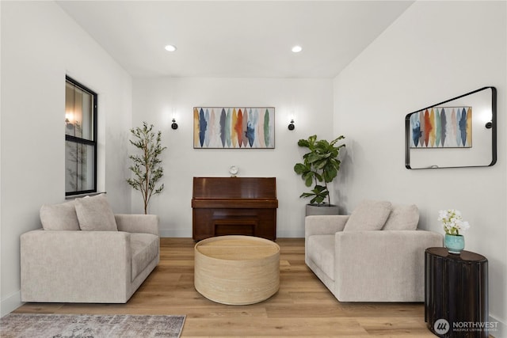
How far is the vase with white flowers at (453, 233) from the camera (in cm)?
180.1
